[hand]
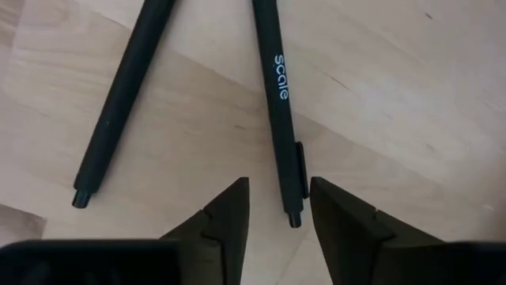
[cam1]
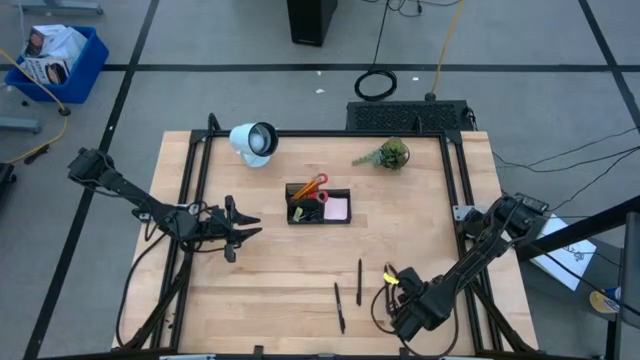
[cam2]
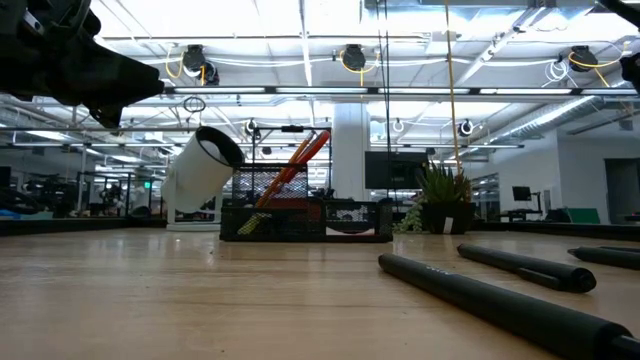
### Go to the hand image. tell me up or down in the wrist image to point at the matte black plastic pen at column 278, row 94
Up

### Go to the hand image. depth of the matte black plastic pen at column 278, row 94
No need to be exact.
5 in

